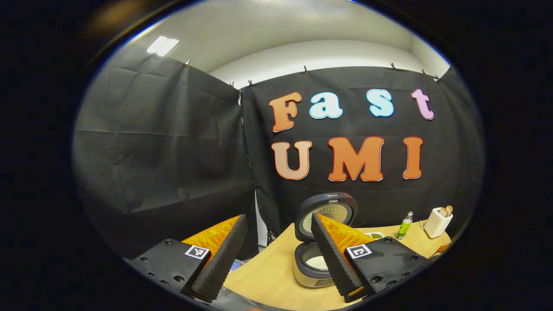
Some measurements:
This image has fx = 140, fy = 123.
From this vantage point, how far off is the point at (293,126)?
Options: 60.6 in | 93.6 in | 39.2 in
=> 39.2 in
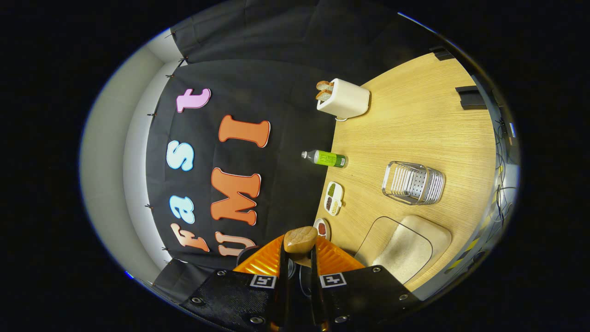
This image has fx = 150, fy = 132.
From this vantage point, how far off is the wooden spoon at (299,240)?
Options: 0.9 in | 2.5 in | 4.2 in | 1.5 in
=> 4.2 in
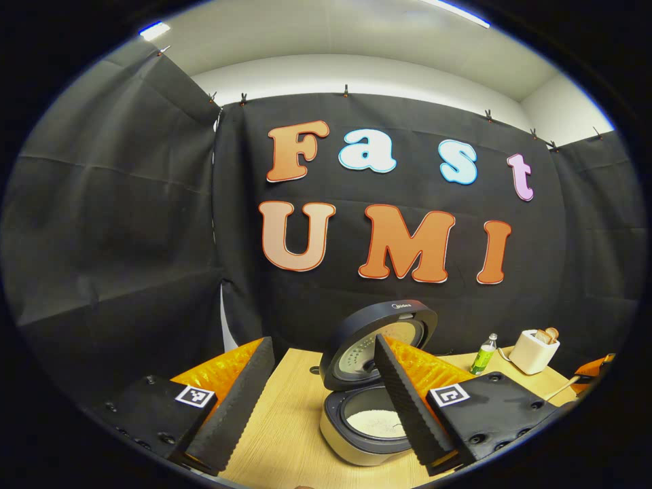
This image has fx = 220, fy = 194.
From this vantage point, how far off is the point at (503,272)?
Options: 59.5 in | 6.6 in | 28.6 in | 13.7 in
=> 28.6 in
